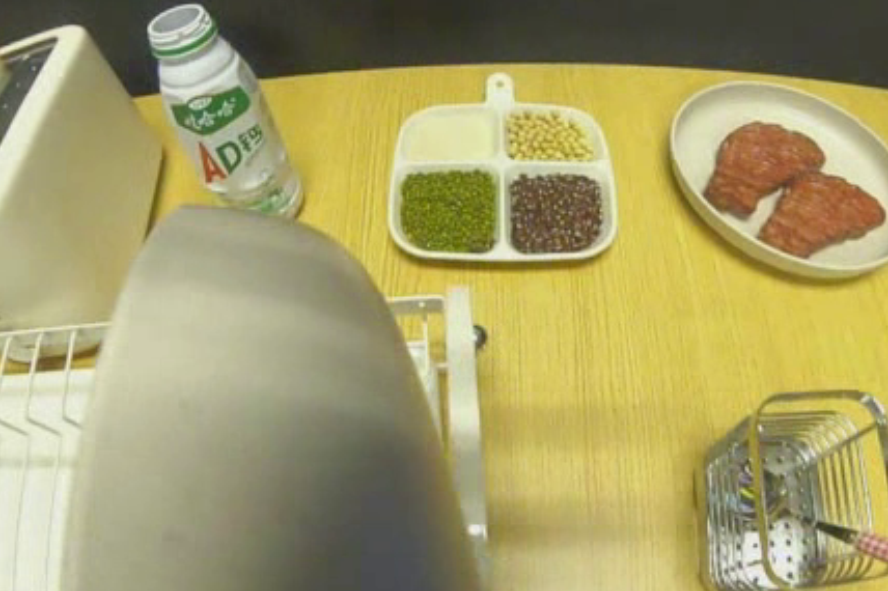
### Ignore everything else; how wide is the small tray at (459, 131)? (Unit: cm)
15.8 cm

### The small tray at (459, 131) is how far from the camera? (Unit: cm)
48.5 cm

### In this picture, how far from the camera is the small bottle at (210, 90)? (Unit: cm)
33.3 cm

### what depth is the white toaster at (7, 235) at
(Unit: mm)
303 mm

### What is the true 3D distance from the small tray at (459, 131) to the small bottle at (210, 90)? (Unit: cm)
20.9 cm

